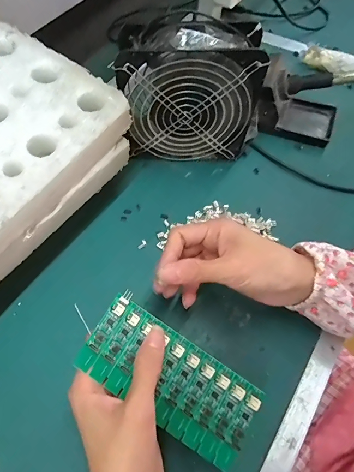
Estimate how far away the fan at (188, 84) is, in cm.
37.0
